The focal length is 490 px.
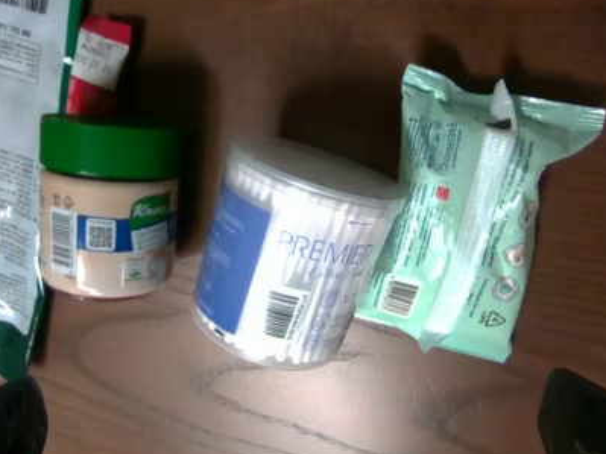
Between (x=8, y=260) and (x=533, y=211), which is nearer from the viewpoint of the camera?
(x=533, y=211)

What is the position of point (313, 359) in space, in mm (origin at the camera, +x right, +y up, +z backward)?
(4, -58, -214)

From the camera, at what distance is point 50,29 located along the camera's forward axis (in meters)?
0.26

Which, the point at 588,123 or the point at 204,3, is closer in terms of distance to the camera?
the point at 588,123

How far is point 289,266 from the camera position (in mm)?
192

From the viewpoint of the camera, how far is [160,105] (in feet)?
0.88

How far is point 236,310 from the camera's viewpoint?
202 mm

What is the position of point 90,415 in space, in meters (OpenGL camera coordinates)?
(-0.146, -0.130, -0.329)

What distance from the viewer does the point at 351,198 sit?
0.610 ft

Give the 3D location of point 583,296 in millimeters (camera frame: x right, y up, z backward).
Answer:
(137, -34, -244)

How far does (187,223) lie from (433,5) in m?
0.17

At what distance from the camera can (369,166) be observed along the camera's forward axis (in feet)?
0.83

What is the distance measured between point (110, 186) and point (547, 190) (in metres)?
0.20

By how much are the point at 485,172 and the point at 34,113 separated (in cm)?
24.0

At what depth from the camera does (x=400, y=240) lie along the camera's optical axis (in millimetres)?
225

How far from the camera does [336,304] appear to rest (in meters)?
0.20

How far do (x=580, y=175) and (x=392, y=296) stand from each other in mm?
103

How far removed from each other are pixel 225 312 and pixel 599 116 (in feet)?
0.57

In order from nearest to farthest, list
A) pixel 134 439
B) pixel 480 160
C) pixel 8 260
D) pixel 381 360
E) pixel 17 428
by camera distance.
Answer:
pixel 17 428, pixel 480 160, pixel 381 360, pixel 8 260, pixel 134 439

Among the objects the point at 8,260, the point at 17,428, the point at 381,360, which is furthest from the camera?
the point at 8,260

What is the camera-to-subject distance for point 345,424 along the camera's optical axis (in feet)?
0.95

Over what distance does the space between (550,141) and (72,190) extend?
0.21 meters

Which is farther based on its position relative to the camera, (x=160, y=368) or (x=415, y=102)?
(x=160, y=368)
